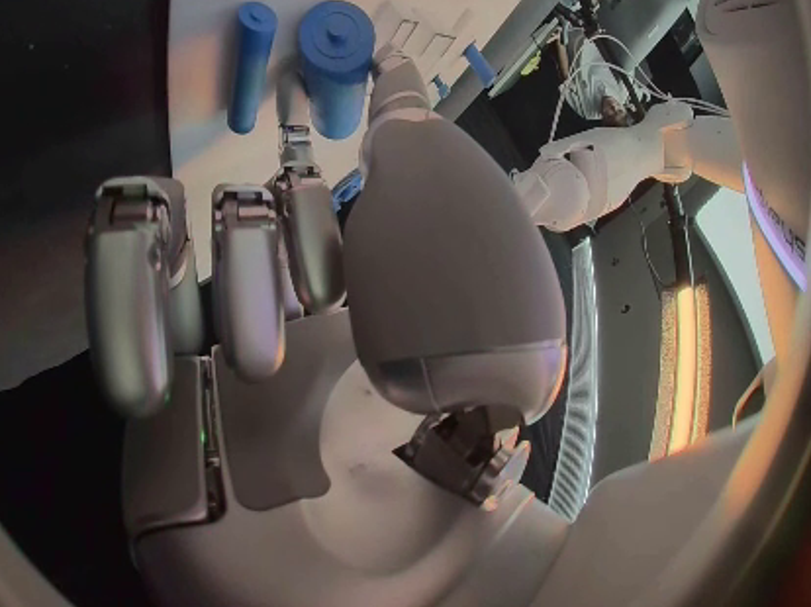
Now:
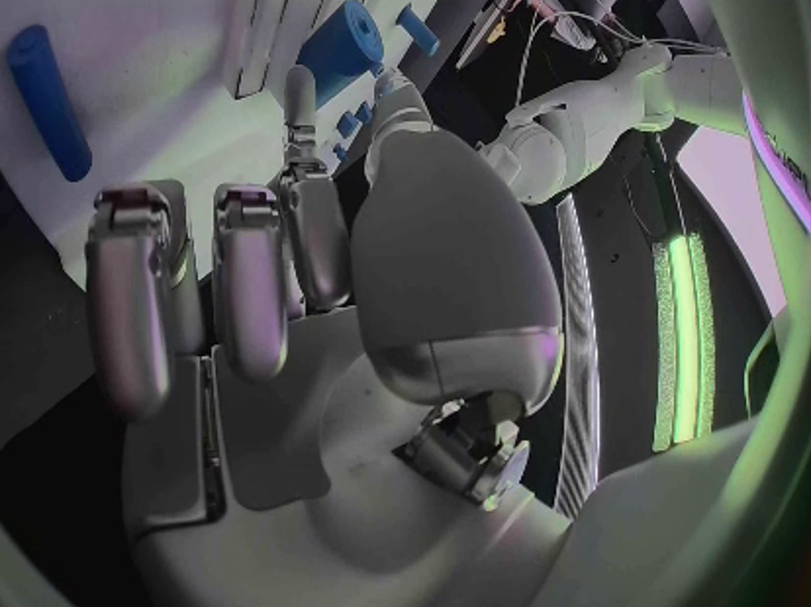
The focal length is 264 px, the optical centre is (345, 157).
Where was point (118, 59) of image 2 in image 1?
[291, 46]
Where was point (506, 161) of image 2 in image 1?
[537, 188]
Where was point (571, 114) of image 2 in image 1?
[597, 156]
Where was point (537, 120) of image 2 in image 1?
[567, 156]
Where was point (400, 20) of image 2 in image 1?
[466, 53]
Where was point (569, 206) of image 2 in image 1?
[586, 249]
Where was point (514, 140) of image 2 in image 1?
[545, 171]
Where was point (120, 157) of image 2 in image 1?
[256, 125]
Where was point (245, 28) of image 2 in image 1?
[380, 46]
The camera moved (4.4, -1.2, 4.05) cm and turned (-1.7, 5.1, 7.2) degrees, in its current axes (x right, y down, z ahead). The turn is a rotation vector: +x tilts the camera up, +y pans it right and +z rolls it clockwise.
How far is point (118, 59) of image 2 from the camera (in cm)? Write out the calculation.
In image 1: (291, 46)
Lens distortion: too large to triangulate
Estimated depth ≈ 7.5 cm
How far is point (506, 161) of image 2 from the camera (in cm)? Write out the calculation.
In image 1: (537, 188)
Lens distortion: too large to triangulate
Estimated depth ≈ 27.3 cm
